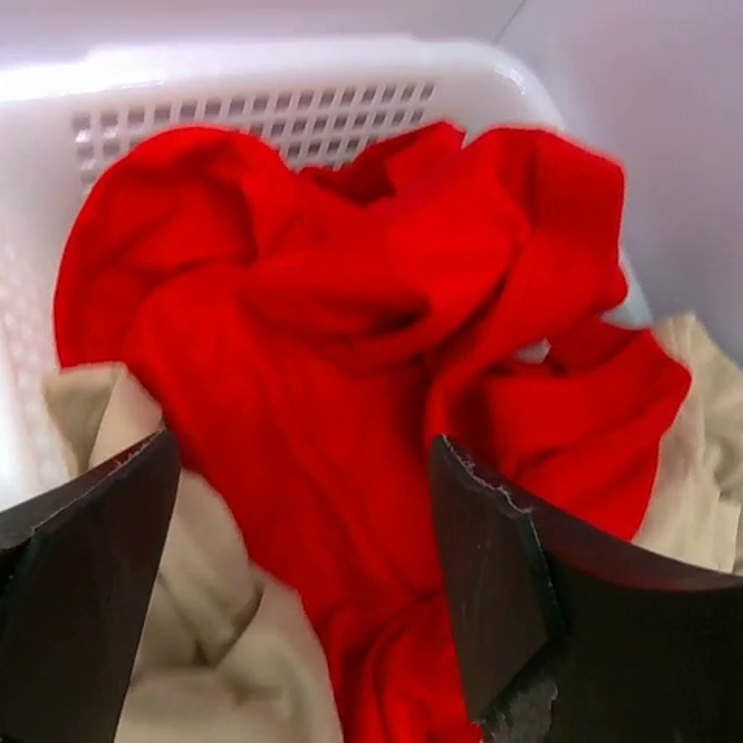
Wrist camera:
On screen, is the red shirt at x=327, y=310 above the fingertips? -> Yes.
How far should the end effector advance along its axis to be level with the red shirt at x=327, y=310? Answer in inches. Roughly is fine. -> I'd say 3 inches.
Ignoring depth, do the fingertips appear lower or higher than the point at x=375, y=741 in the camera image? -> The fingertips are higher in the camera image.
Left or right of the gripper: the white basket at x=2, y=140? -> Going by the photo, left.
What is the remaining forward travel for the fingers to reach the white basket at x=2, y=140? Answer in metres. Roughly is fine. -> It's 0.11 metres.
